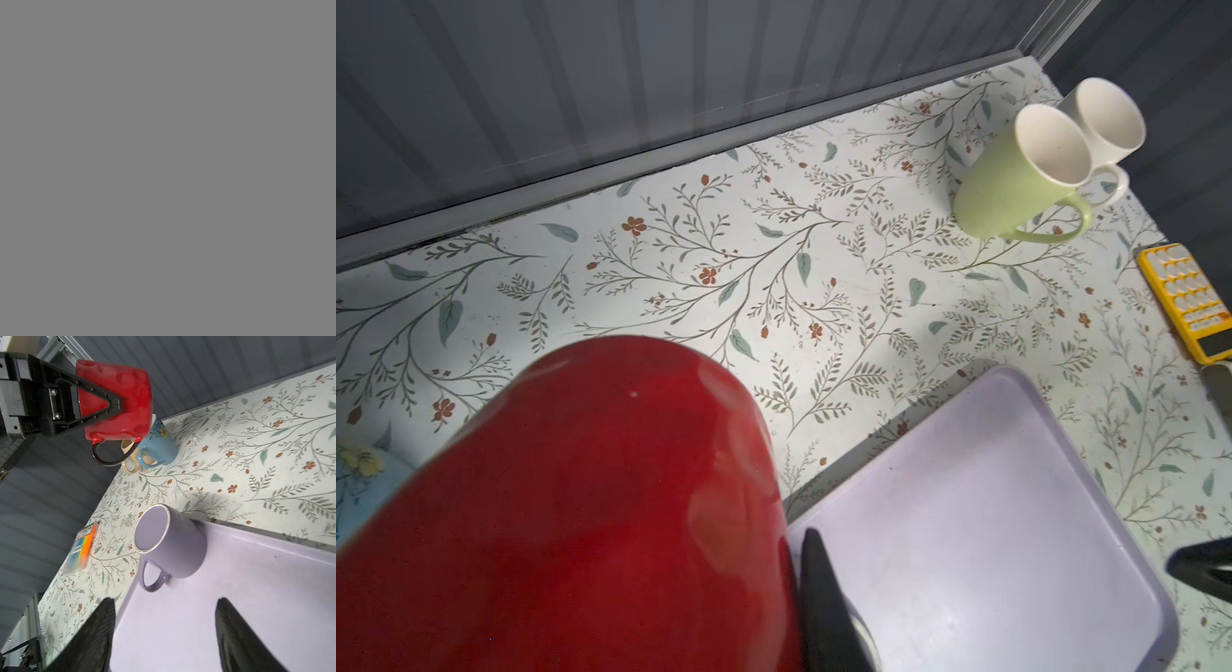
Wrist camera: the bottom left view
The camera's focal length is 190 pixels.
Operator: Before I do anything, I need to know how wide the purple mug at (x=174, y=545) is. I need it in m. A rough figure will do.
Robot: 0.11
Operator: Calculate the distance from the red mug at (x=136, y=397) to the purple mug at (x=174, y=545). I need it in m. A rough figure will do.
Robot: 0.18
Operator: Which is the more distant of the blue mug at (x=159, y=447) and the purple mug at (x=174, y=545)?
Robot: blue mug
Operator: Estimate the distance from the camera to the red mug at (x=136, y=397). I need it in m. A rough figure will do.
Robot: 0.22
